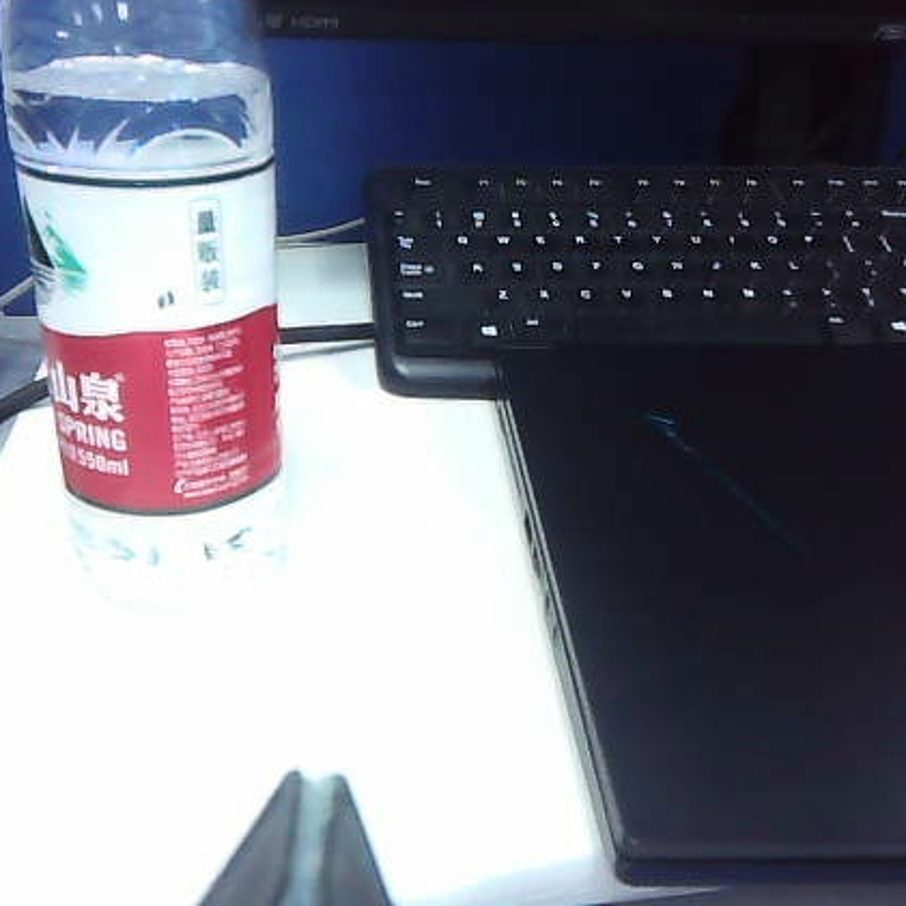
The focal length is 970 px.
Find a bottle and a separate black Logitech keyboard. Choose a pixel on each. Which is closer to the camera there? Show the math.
Bottle: pixel (130, 46), depth ~ 22.0 cm
Separate black Logitech keyboard: pixel (489, 259), depth ~ 45.8 cm
Comparison: 22.0 < 45.8
Answer: bottle
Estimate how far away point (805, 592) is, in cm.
25.8
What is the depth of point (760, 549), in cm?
27.4
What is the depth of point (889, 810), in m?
0.20
